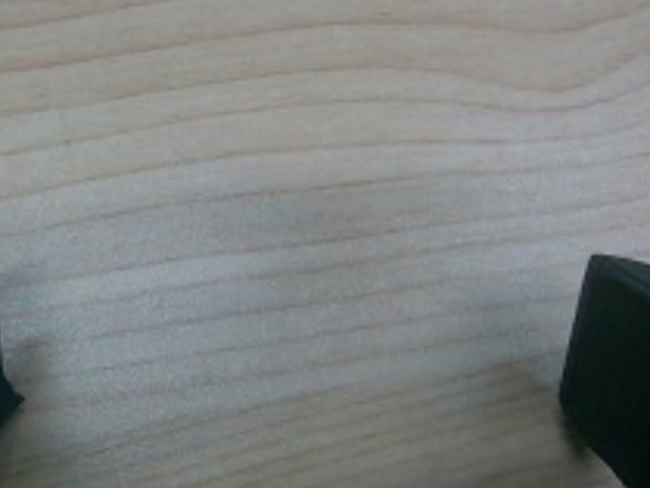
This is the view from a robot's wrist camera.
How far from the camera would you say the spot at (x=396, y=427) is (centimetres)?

10.2 centimetres

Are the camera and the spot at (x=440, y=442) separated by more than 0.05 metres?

yes

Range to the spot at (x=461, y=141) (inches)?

5.0 inches

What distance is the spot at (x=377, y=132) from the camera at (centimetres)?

12.7 centimetres

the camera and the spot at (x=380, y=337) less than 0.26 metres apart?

yes

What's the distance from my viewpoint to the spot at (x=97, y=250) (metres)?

0.108 metres

